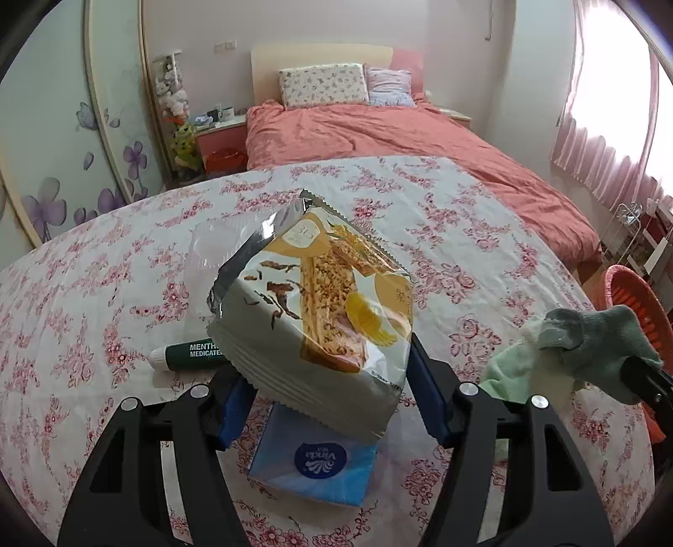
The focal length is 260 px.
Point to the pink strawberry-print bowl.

I don't see a pink strawberry-print bowl.

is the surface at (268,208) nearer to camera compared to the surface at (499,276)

no

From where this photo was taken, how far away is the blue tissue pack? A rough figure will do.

9 cm

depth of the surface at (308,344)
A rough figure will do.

8 cm

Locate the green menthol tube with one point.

(189,356)

